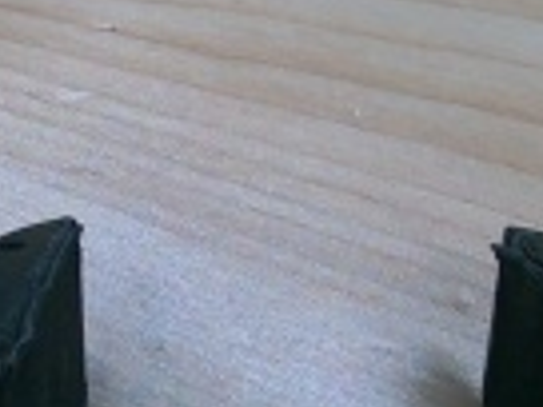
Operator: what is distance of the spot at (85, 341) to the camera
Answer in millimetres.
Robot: It's roughly 110 mm from the lens.
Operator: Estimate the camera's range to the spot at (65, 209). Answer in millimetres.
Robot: Approximately 120 mm.
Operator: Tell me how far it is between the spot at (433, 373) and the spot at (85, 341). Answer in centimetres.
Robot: approx 4.5 cm
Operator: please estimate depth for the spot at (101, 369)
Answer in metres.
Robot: It's roughly 0.108 m from the lens.
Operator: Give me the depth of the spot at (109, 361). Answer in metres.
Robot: Maybe 0.108 m.
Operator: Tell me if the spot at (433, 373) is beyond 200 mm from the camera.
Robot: No
